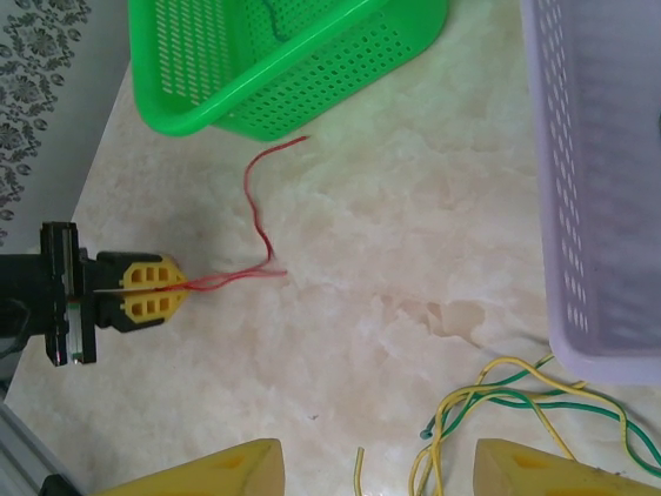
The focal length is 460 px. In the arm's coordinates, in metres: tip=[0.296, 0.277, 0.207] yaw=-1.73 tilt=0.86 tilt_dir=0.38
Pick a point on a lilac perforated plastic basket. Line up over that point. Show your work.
Lilac perforated plastic basket: at (649, 285)
Going straight down, the gripper lands at: (554, 426)
Gap right in the picture ≈ 0.056 m
Gap up in the picture ≈ 0.073 m
Picture right, in the arm's axes = (cos(yaw), sin(yaw)) = (cos(-1.73), sin(-1.73)) = (-0.159, -0.987)
Picture up, in the arm's axes = (-sin(yaw), cos(yaw)) = (0.987, -0.159)
Move = gap right * picture right + gap up * picture up = 0.056 * (-0.159, -0.987) + 0.073 * (0.987, -0.159) = (0.063, -0.067) m
New position = tip + move = (0.296, 0.277) + (0.063, -0.067) = (0.359, 0.210) m
Distance to move = sqrt(0.063^2 + (-0.067)^2) = 0.092 m
Lined up before the move (within 0.02 m)? 0.092 >= 0.02, so no
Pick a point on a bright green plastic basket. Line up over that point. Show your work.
Bright green plastic basket: at (205, 73)
Going straight down, the gripper lands at: (554, 426)
Gap right in the picture ≈ -0.257 m
Gap up in the picture ≈ 0.298 m
Picture right, in the arm's axes = (cos(yaw), sin(yaw)) = (cos(-1.73), sin(-1.73)) = (-0.159, -0.987)
Picture up, in the arm's axes = (-sin(yaw), cos(yaw)) = (0.987, -0.159)
Move = gap right * picture right + gap up * picture up = -0.257 * (-0.159, -0.987) + 0.298 * (0.987, -0.159) = (0.335, 0.206) m
New position = tip + move = (0.296, 0.277) + (0.335, 0.206) = (0.631, 0.483) m
Distance to move = sqrt(0.335^2 + 0.206^2) = 0.393 m
Lined up before the move (within 0.02 m)? 0.393 >= 0.02, so no
